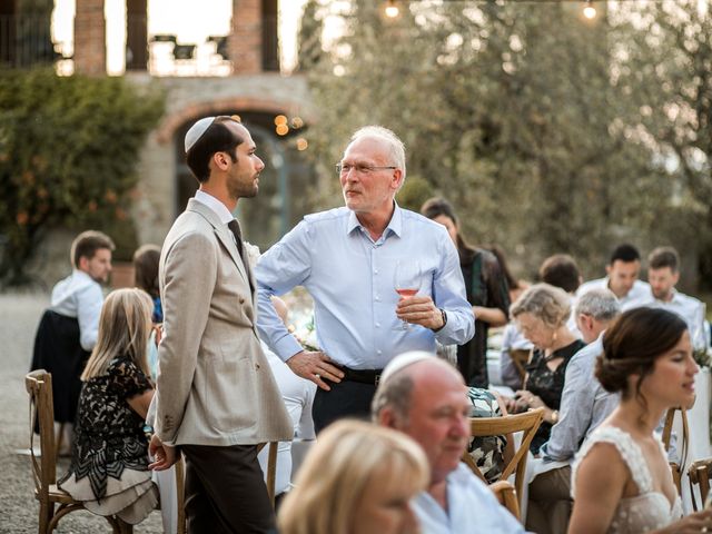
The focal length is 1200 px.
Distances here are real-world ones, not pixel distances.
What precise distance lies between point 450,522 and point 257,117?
21.2m

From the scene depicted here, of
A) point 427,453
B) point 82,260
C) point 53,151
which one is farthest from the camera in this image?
point 53,151

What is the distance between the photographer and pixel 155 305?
282 inches

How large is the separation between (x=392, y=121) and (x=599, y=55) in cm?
249

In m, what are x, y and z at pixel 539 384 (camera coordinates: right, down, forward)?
(0.85, 0.55, 5.60)

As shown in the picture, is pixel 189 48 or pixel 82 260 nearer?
pixel 82 260

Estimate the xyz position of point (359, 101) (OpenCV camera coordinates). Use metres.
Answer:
(0.05, -1.97, 14.34)

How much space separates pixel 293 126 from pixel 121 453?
17.9 m

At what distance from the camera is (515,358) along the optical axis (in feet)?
22.5

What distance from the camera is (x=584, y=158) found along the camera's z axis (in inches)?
556

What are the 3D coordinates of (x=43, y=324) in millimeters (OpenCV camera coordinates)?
(-2015, 370, 7766)

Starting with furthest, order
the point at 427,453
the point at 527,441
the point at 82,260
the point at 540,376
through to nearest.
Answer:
the point at 82,260, the point at 540,376, the point at 527,441, the point at 427,453

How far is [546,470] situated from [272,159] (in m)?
19.2

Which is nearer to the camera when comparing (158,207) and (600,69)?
(600,69)

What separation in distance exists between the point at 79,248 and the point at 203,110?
1520 cm

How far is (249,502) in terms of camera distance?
143 inches

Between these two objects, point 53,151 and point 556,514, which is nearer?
point 556,514

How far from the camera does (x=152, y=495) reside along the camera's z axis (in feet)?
17.0

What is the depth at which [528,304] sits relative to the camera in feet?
18.3

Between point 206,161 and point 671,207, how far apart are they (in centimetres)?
1362

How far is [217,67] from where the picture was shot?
23.0 m

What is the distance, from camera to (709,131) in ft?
53.0

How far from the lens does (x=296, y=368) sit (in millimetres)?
4262
